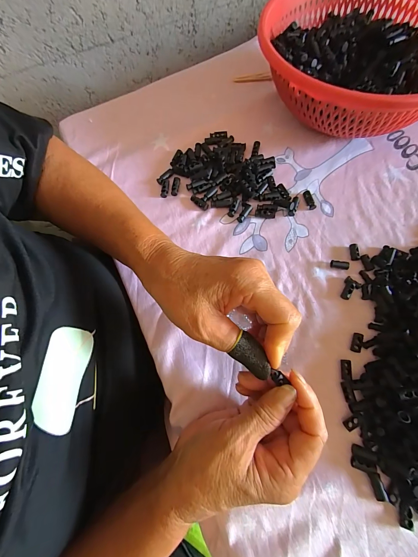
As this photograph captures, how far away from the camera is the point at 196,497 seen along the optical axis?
183 mm

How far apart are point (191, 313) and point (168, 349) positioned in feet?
0.331

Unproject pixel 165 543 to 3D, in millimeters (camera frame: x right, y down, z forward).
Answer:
(-31, 189, 191)

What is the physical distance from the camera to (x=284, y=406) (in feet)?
0.640

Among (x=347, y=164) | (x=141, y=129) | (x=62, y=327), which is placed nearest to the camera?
(x=62, y=327)

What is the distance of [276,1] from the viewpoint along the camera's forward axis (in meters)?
0.340

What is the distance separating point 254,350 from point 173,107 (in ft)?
1.292

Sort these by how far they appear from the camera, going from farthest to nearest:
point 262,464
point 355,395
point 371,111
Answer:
point 371,111
point 355,395
point 262,464

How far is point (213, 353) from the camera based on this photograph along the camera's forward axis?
0.276m

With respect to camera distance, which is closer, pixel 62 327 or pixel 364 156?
pixel 62 327

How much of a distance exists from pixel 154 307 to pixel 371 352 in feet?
0.747

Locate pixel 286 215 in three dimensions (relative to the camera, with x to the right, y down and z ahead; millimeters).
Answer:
(96, -78, 332)

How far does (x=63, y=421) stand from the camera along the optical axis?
20.6 cm

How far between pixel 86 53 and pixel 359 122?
0.585 meters

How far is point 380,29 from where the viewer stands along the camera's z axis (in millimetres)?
331

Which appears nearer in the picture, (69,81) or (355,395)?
(355,395)

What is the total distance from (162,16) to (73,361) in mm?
718

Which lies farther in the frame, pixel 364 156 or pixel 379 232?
pixel 364 156

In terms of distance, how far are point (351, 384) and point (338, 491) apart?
86mm

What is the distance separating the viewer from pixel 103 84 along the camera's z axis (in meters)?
0.630

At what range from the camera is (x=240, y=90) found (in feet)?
1.362

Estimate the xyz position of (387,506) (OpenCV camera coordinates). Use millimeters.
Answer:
(146, 186, 220)

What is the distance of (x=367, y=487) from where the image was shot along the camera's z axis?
22.3 centimetres
